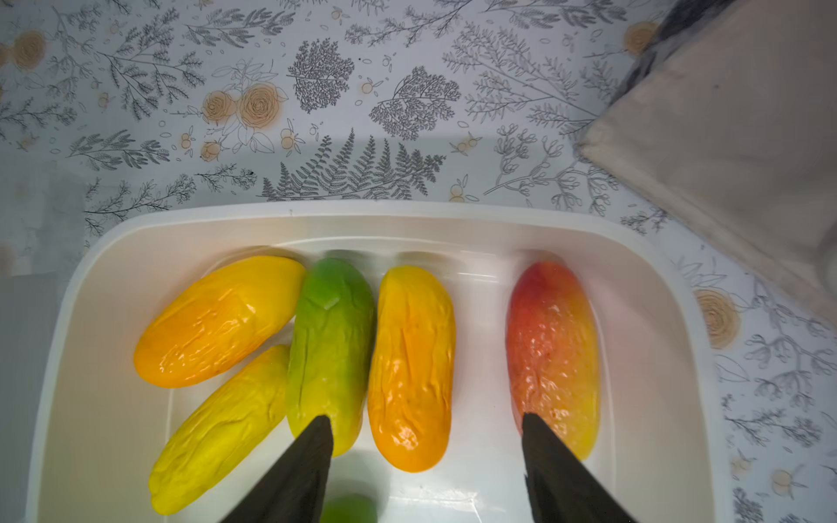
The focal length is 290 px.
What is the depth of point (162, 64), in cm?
27.4
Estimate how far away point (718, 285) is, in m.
0.20
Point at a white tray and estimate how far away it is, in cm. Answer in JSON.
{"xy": [109, 418], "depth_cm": 19.5}
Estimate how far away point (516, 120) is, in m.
0.23
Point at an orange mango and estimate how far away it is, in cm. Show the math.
Position in the image: (411, 375)
Edges: (371, 366), (453, 371)
Size in the image = √((453 - 371)² + (371 - 366)²) = 82 px
Actual size ≈ 4.9 cm
Depth = focal length · actual size / size in the image = 290 · 4.9 / 82 = 17.3 cm
